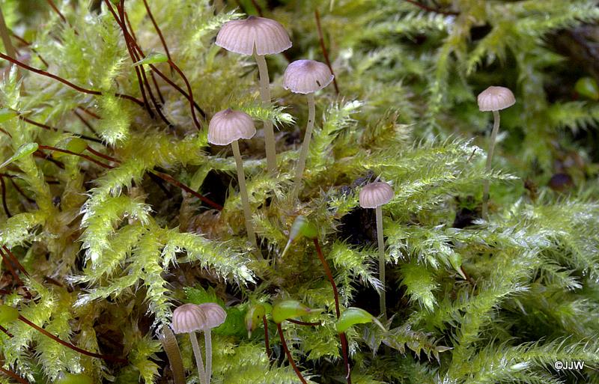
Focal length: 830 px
Between the mushroom stem at [266, 103] and the thin dark stem at [70, 344], the distance is 1.2 inches.
Measured from the camera, the thin dark stem at [70, 344] is 3.0 inches away.
The estimated depth of the mushroom stem at [266, 103] from the camera is 3.2 inches.
Along the camera's viewing axis, the mushroom at [257, 46] is 3.0 inches out.
From the viewpoint of this photo, the surface at [126, 217] is 3.4 inches away.
